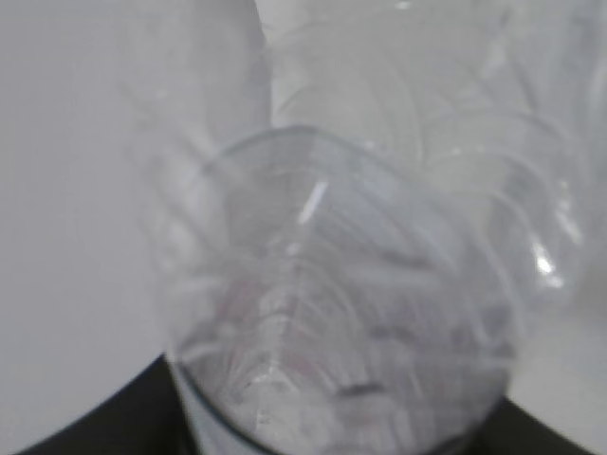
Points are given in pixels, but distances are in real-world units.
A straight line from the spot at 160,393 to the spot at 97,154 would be 298 mm long.
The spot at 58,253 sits 335 mm from the camera.
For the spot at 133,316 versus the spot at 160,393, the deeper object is the spot at 133,316.
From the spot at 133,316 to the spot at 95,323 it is 27 mm.
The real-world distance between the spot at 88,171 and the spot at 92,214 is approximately 32 mm.
